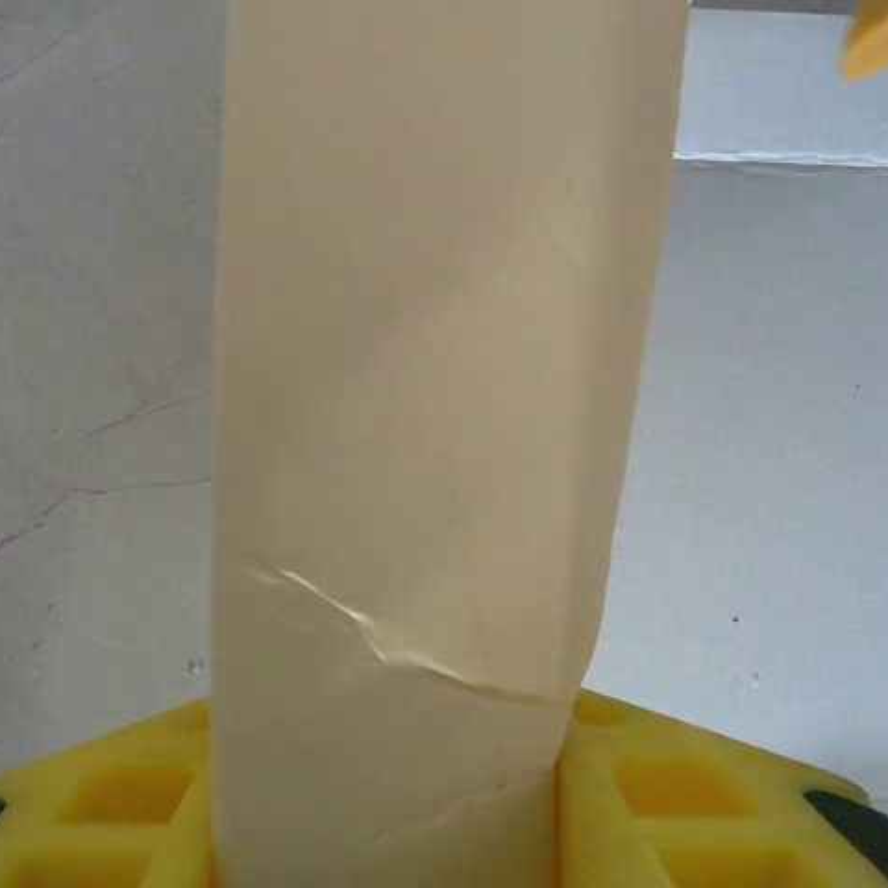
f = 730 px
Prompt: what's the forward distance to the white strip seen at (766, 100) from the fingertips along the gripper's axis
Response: 16.0 centimetres.

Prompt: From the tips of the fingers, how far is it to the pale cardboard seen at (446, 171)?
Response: 6.7 centimetres.

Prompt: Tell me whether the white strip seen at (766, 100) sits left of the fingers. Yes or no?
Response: No.

